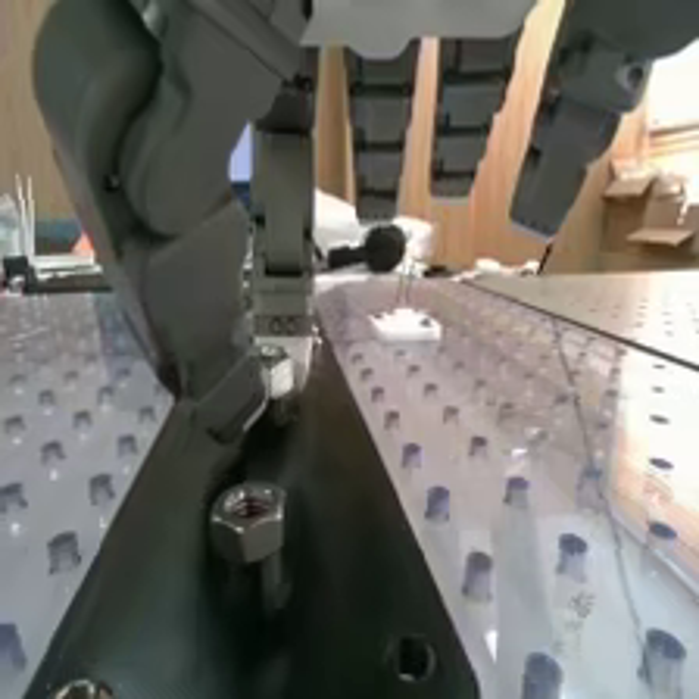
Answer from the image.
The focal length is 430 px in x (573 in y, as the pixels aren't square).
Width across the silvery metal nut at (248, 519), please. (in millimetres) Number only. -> 12
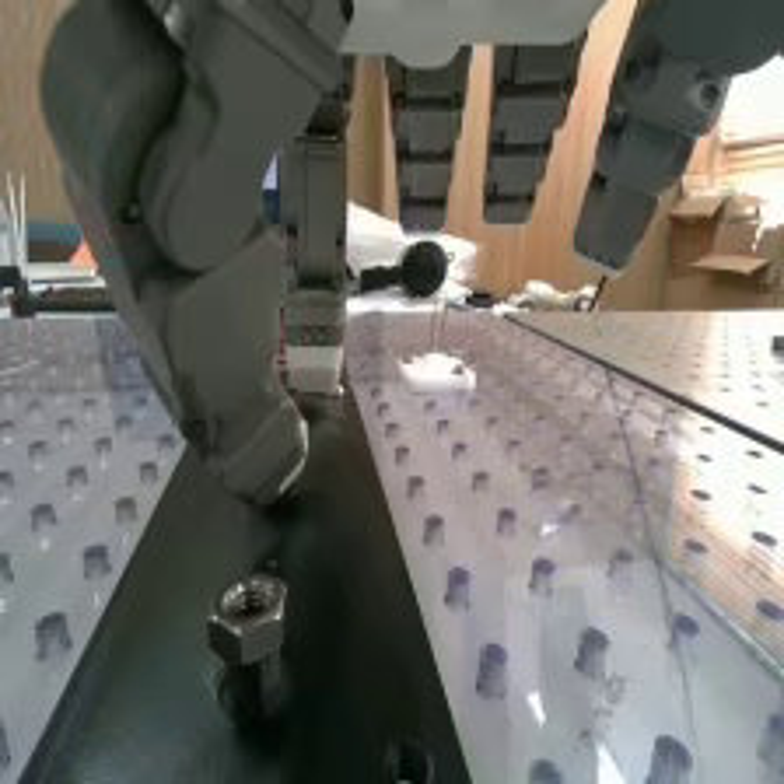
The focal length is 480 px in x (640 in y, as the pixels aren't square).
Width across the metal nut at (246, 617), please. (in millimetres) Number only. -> 12
